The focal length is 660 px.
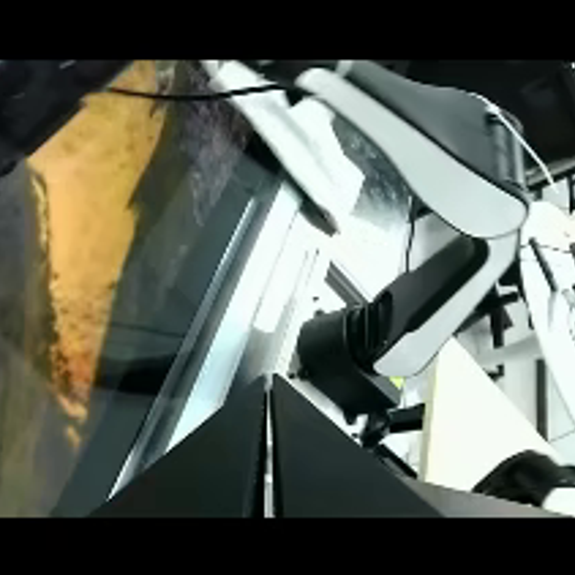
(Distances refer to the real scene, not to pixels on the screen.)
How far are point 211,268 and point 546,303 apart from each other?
1.126 m

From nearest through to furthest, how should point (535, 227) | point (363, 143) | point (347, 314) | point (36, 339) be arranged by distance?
point (36, 339) → point (347, 314) → point (363, 143) → point (535, 227)

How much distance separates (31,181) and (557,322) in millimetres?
1382

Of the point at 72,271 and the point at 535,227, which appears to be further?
the point at 535,227

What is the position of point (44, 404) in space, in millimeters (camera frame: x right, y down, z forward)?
(-208, 100, 552)

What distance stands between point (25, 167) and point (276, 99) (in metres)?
0.412

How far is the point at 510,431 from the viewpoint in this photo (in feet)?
3.709

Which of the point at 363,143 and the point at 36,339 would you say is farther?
the point at 363,143

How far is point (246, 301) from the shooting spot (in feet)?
2.558

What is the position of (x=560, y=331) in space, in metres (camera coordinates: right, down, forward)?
(0.671, 0.108, 1.635)

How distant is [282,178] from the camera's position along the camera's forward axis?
922mm

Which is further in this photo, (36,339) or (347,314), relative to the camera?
(347,314)

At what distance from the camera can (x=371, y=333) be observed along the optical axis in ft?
2.451

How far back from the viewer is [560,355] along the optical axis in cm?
158.3

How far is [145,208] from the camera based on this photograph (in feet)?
2.341

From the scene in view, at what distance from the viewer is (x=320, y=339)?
0.777 m

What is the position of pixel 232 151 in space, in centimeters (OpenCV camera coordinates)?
(-7.1, -17.9, 85.9)

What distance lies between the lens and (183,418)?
25.58 inches

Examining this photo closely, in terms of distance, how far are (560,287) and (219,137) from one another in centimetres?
118.8

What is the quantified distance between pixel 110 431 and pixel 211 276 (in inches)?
9.22

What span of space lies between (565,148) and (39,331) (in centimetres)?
125.8

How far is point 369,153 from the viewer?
3.748 ft

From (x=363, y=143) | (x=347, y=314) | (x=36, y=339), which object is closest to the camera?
(x=36, y=339)
